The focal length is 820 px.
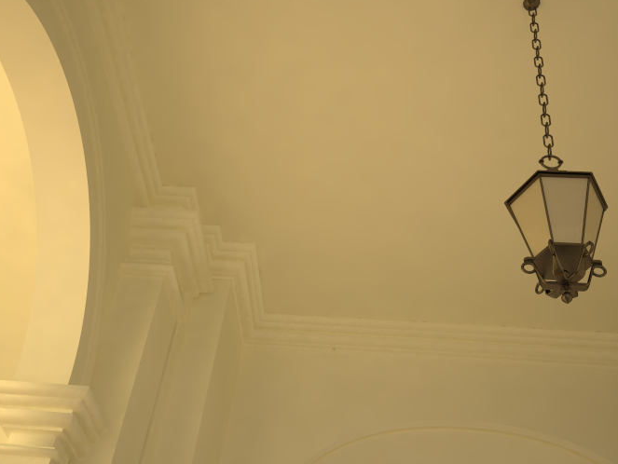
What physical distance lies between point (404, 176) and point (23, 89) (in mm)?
2982

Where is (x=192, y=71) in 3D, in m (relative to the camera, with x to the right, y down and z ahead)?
(-0.86, -1.17, 6.16)

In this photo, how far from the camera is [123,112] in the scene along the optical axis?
6.24 m

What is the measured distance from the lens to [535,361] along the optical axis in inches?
307

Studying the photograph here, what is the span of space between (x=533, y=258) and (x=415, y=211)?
3.01 meters

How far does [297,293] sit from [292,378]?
2.72 feet

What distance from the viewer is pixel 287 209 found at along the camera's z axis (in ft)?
23.1

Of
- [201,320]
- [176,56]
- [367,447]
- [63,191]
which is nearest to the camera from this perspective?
[63,191]

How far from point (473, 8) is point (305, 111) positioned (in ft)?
4.70

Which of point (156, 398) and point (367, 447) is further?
point (367, 447)

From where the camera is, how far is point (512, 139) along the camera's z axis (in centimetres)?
630

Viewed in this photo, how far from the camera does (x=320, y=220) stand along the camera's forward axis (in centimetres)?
710

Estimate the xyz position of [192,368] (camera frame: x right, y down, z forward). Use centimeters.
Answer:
(-97, 113, 668)

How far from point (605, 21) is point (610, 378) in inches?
140

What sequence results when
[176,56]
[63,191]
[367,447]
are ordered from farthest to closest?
[367,447]
[176,56]
[63,191]

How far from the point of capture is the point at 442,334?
7.90 m

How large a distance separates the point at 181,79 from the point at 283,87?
77 centimetres

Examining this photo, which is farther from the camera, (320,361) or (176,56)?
(320,361)

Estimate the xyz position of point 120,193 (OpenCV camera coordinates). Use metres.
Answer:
(-1.46, -0.29, 6.35)

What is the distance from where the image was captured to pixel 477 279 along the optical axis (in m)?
7.44

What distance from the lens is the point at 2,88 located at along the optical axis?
6.58m

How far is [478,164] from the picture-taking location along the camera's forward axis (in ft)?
21.3

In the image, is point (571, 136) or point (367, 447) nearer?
point (571, 136)
